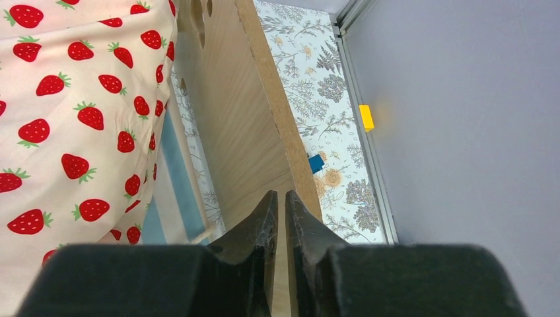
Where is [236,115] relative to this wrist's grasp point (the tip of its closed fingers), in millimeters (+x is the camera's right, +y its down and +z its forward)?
(-34, -52, 63)

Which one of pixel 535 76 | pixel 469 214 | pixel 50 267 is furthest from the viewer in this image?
pixel 469 214

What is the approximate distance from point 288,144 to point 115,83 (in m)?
0.15

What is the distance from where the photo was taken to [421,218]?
495 millimetres

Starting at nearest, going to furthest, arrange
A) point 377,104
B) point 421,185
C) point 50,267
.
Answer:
point 50,267
point 421,185
point 377,104

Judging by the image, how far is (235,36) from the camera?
18.1 centimetres

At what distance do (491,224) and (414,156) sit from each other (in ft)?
0.51

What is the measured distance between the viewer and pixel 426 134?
18.61 inches

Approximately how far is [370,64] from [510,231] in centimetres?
37.2

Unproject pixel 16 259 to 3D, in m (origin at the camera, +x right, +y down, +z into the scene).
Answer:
(-0.130, 0.048, 0.138)

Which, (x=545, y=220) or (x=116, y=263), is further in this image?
(x=545, y=220)

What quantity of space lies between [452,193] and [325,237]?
43.7 centimetres

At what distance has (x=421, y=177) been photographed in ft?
1.61

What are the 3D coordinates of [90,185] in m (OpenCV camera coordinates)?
(-0.117, 0.014, 0.173)

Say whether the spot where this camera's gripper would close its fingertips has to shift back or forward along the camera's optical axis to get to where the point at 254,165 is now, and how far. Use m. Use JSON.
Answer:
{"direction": "forward", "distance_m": 0.050}

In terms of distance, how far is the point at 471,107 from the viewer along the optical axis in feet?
1.33

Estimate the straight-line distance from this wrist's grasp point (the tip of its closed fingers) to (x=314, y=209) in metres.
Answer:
0.02

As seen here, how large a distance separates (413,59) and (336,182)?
24.8cm

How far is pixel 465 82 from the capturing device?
1.344 feet

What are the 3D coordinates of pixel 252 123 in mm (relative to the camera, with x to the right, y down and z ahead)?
(-20, -25, 186)

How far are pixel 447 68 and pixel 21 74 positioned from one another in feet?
1.63

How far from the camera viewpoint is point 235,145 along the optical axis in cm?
23.1

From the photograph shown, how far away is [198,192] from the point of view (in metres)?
0.28

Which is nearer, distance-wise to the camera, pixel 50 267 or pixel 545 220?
pixel 50 267

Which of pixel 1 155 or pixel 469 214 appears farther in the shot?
pixel 469 214

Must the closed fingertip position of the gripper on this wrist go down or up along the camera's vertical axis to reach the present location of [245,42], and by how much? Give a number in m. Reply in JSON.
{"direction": "up", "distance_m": 0.089}

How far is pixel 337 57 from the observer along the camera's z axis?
0.56 meters
